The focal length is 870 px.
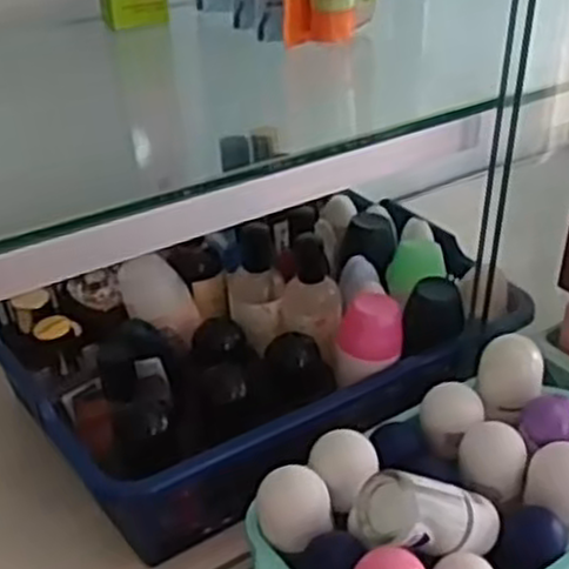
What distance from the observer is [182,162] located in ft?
2.309

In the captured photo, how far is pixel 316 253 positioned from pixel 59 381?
0.186m

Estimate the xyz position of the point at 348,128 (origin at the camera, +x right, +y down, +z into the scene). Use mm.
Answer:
(46, -108, 625)

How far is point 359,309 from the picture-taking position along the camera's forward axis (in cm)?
55.5

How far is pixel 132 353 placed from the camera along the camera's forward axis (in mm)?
572

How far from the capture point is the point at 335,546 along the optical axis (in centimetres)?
43.6

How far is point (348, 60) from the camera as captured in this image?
600 mm

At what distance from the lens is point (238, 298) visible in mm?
611

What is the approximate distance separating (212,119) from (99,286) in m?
0.164

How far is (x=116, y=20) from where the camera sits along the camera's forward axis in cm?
61.5

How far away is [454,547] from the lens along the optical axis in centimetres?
42.0

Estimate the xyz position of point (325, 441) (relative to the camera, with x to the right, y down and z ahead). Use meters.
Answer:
(0.023, 0.089, 0.482)

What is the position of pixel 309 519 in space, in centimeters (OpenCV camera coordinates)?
(1.4, 12.3, 44.7)

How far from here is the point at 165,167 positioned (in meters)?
0.708

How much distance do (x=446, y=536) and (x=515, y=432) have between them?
0.090 meters

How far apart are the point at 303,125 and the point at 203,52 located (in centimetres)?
11.5

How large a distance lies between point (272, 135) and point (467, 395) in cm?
28.1
